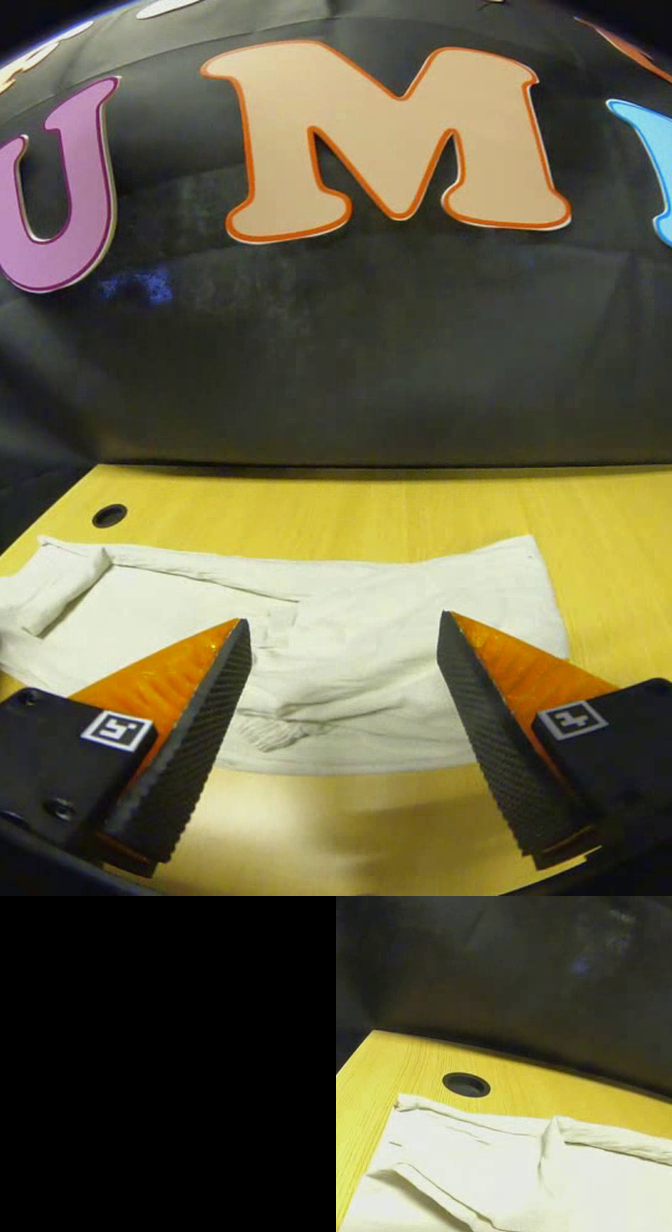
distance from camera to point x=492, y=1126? Approx. 255 mm.
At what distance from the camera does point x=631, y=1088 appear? Approx. 499 mm.
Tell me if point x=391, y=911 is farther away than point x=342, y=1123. Yes.
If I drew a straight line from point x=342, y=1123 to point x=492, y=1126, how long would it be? Approx. 116 mm.
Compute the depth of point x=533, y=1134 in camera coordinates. Approx. 264 mm.
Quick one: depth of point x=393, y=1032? Approx. 428 mm.
